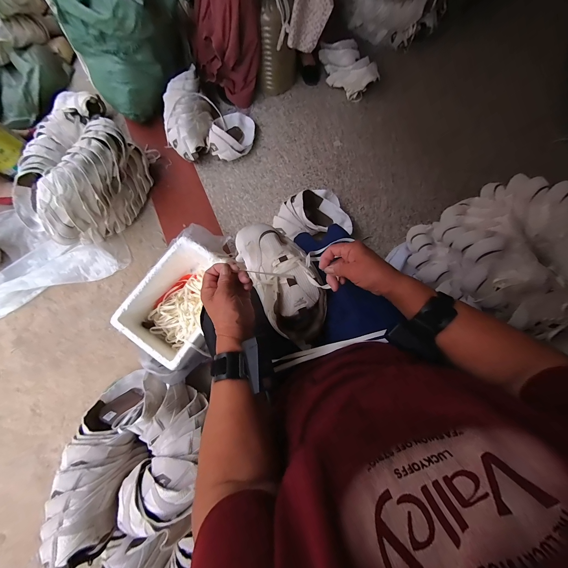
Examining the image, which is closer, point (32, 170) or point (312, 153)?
point (32, 170)

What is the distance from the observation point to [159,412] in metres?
0.661

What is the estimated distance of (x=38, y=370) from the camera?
35.83 inches

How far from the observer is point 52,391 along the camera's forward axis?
888mm

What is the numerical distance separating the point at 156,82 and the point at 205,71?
0.739ft

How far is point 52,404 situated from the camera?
87.3cm

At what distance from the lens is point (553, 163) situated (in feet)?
3.381

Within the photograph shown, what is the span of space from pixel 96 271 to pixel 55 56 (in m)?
1.212

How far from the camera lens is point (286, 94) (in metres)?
1.204

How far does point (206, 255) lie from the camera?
2.507 feet

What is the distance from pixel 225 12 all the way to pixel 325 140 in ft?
1.846

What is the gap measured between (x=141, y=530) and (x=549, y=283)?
3.602 ft

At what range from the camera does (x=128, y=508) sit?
56.8cm

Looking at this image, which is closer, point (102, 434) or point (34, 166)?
point (102, 434)

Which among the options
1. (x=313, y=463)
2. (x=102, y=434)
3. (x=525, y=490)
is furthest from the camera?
(x=102, y=434)

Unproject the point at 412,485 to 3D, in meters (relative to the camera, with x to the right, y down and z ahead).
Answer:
(0.098, 0.155, 0.188)

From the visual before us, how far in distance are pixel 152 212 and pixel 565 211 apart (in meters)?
1.312

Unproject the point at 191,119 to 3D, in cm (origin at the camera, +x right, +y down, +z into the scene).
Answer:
(-37.1, -66.0, 98.4)

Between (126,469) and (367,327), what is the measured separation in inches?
29.31

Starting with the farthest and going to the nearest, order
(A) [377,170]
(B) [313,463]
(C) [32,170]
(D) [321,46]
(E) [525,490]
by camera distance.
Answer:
(D) [321,46]
(A) [377,170]
(C) [32,170]
(B) [313,463]
(E) [525,490]

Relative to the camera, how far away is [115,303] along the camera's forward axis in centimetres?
96.0

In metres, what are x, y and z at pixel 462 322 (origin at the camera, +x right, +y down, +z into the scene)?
(0.230, 0.050, 0.317)

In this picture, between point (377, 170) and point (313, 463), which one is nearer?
point (313, 463)
